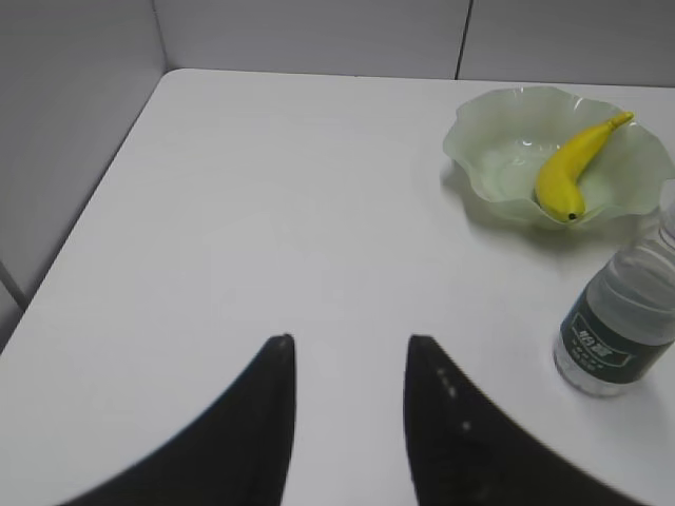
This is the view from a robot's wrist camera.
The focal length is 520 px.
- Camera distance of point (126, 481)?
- about 6.5 centimeters
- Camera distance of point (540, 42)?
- about 66.5 centimeters
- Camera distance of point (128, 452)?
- about 34.6 centimeters
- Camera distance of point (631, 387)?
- about 38.8 centimeters
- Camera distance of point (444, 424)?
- about 8.3 centimeters
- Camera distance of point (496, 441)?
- about 7.6 centimeters
